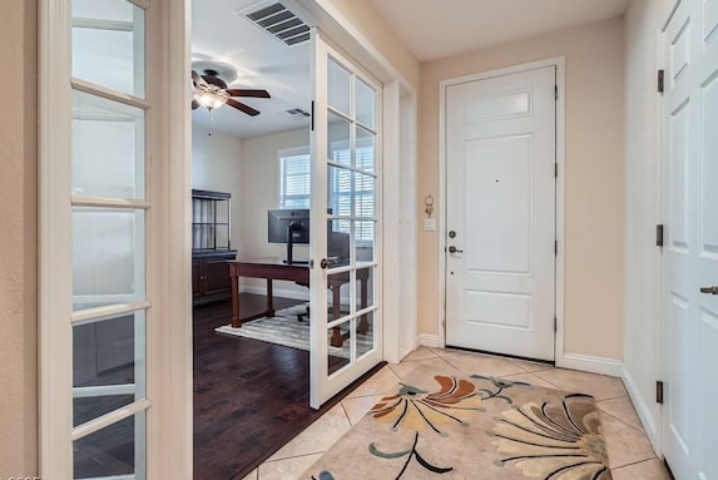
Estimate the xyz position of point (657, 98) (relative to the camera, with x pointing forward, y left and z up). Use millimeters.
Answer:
(1771, -1530, 726)

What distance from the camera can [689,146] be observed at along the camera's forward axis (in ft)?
4.60

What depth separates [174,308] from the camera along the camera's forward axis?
49.9 inches

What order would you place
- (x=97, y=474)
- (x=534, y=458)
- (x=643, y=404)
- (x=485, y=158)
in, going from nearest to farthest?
(x=97, y=474) → (x=534, y=458) → (x=643, y=404) → (x=485, y=158)

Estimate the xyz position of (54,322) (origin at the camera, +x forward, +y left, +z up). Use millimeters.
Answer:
(970, 790, -214)

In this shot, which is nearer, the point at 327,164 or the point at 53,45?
the point at 53,45

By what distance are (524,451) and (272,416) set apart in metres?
1.38

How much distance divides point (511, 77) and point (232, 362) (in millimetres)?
3356

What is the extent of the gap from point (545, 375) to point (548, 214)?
1242 millimetres

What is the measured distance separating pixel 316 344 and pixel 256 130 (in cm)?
465

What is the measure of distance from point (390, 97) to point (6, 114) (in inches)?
97.9

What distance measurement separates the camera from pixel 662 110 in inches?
67.6

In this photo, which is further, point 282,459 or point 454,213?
point 454,213

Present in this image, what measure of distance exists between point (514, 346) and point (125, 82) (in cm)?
312

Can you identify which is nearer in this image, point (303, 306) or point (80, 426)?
point (80, 426)

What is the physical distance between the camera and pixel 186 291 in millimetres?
1296

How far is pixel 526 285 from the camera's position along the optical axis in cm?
295

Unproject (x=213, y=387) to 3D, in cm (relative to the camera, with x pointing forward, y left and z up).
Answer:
(257, 101, -103)

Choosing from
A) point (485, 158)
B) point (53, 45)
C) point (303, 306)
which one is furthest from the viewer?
point (303, 306)

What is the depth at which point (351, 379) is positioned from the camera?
101 inches

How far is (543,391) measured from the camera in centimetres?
240

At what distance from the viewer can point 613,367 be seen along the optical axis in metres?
2.66

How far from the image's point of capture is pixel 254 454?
1806mm
